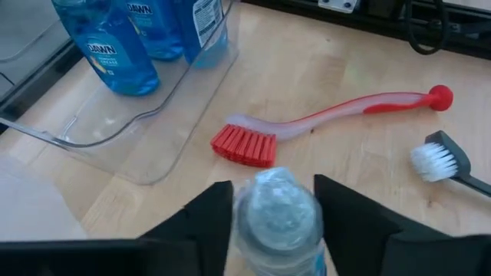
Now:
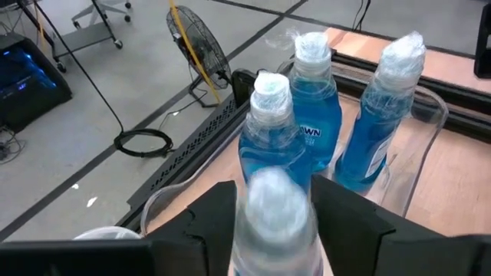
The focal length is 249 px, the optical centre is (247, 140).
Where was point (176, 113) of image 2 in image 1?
hidden
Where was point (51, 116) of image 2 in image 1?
out of view
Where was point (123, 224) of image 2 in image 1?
out of view
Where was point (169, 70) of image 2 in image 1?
hidden
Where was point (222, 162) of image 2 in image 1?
[85, 68]
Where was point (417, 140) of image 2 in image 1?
[262, 25]
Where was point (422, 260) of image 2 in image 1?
on the gripper
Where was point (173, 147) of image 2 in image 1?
hidden
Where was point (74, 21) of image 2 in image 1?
out of view
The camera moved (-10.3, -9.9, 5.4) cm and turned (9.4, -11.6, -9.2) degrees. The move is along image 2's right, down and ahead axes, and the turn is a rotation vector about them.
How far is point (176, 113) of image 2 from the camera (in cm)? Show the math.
Match in image 1: hidden, so can't triangulate
Depth ≈ 169.3 cm
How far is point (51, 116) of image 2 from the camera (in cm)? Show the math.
Match in image 1: out of view, so can't triangulate
Depth ≈ 185.6 cm
